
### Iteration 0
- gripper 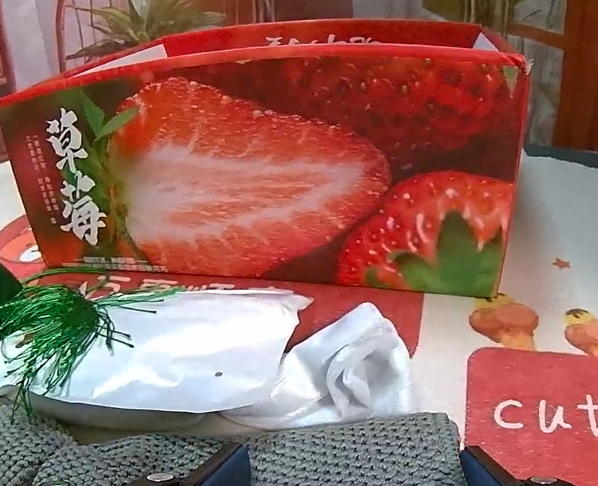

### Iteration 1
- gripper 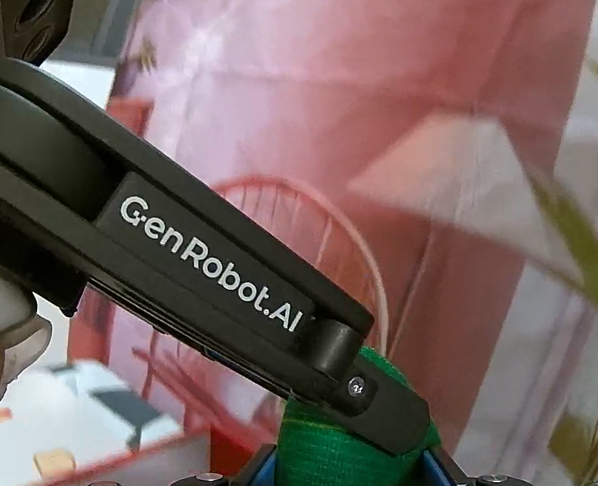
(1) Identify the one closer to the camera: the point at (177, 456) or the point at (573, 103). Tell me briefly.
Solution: The point at (177, 456).
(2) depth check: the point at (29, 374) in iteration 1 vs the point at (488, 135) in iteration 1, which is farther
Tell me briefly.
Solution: The point at (29, 374) in iteration 1 is the more distant one.
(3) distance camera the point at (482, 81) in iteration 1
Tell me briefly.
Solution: The depth is 474 millimetres.
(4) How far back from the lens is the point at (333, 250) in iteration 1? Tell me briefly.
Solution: Approximately 576 millimetres.
